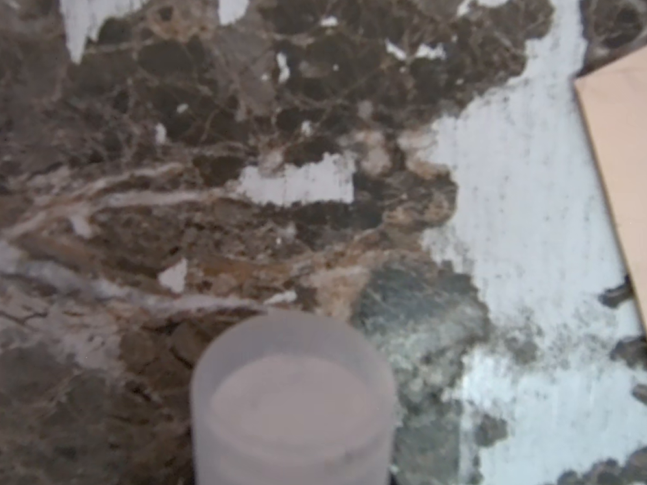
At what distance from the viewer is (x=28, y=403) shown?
0.295 feet

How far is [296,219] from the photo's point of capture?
0.297 feet

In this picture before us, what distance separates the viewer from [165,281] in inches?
3.49

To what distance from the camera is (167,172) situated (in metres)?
0.08

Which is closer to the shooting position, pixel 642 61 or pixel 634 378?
pixel 642 61

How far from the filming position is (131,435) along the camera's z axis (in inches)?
3.76

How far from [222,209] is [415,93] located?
0.148 ft

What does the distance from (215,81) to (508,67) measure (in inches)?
2.35

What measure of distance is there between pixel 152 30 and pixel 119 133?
0.02 m

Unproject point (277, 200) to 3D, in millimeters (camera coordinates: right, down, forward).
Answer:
(-10, -8, 89)

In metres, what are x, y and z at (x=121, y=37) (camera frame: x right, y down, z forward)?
(-0.038, -0.036, 0.076)

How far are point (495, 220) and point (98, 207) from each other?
0.08 meters

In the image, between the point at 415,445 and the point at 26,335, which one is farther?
the point at 415,445

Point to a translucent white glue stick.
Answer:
(291,439)

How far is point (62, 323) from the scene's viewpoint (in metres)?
0.09

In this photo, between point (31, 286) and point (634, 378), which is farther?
point (634, 378)

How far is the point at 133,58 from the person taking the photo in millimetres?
77

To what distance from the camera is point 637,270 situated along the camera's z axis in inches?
4.13
